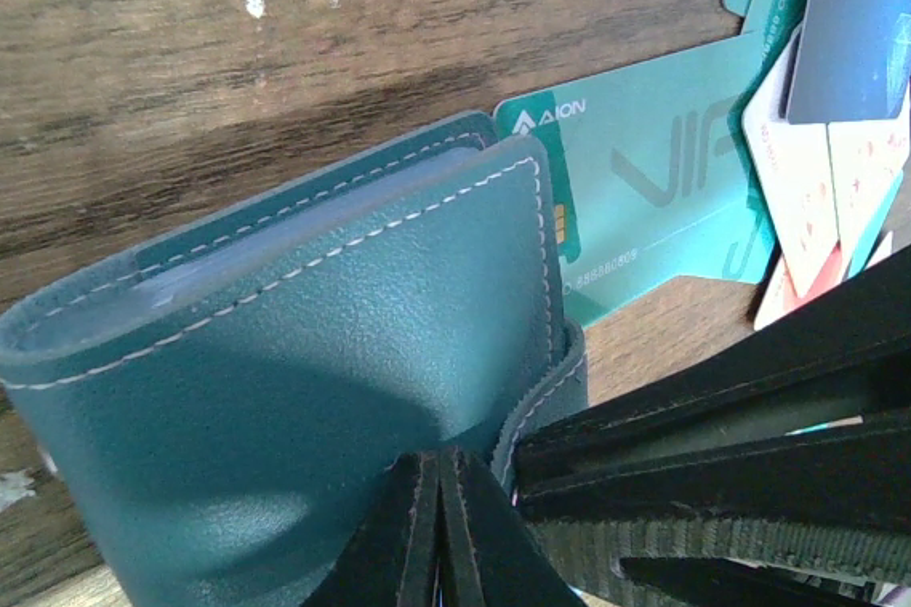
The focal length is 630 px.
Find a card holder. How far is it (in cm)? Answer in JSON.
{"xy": [317, 333], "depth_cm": 7.7}
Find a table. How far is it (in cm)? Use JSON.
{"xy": [157, 61], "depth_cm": 7.3}
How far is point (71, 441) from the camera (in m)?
0.062
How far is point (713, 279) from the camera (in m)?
0.170
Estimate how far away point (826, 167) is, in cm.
18.5
